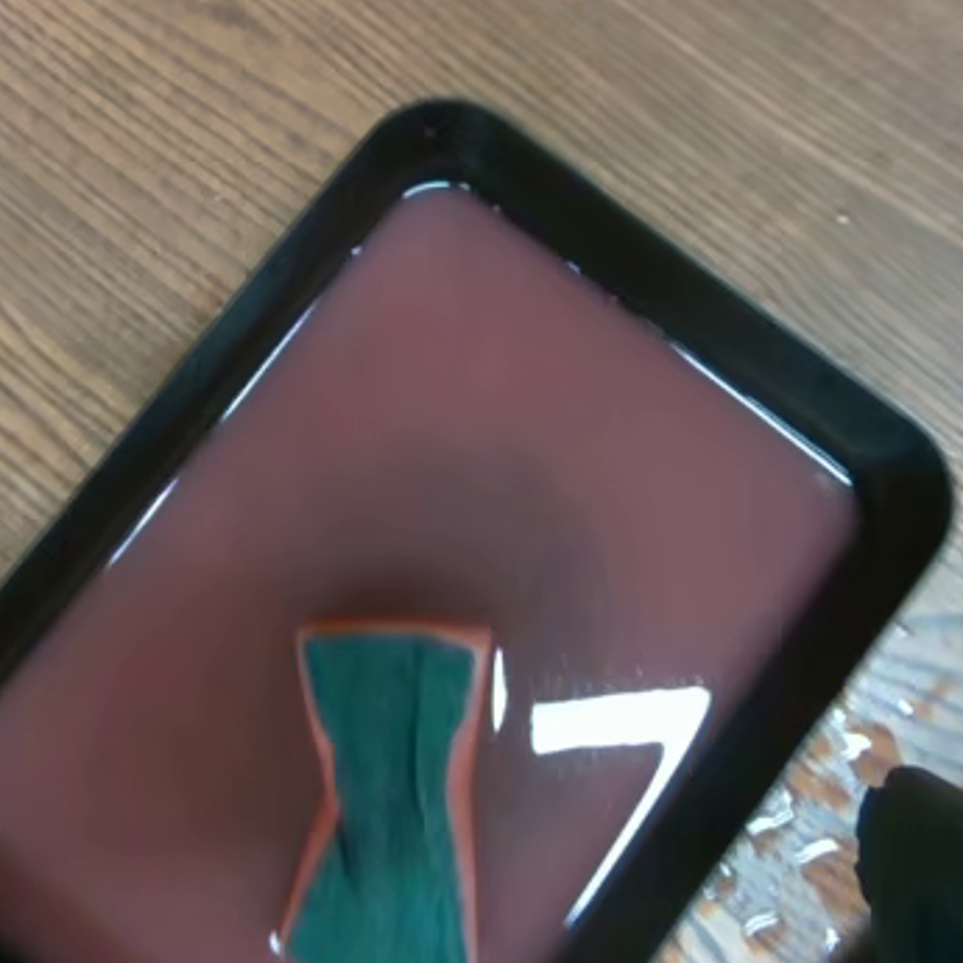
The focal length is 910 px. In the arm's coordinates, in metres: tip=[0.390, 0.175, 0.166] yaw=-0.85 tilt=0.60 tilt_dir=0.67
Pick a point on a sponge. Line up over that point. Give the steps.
Sponge: pixel (378, 922)
Going straight down, the gripper lands at: (403, 694)
Gap right in the picture ~ -0.005 m
Gap up in the picture ~ -0.059 m
Picture right, in the arm's axes = (cos(yaw), sin(yaw)) = (cos(-0.85), sin(-0.85)) = (0.660, -0.751)
Picture up, in the arm's axes = (-sin(yaw), cos(yaw)) = (0.751, 0.660)
Move = gap right * picture right + gap up * picture up = -0.005 * (0.660, -0.751) + (-0.059) * (0.751, 0.660) = (-0.048, -0.035) m
New position = tip + move = (0.390, 0.175) + (-0.048, -0.035) = (0.342, 0.140) m
Distance to move = sqrt((-0.048)**2 + (-0.035)**2) = 0.059 m
Lined up to begin with (within 0.02 m)? 0.059 >= 0.02, so no
